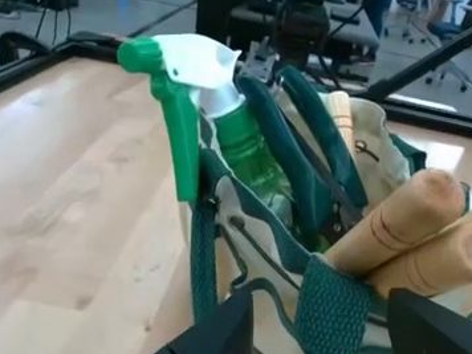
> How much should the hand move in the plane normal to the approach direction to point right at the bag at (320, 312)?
Go 0.5 centimeters right and 2.5 centimeters down.
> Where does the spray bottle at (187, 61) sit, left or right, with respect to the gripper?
Left, as far as I can tell.
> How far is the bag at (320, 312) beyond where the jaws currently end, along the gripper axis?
3.9 centimeters ahead.
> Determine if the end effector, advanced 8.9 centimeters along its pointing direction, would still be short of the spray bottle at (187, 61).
Yes
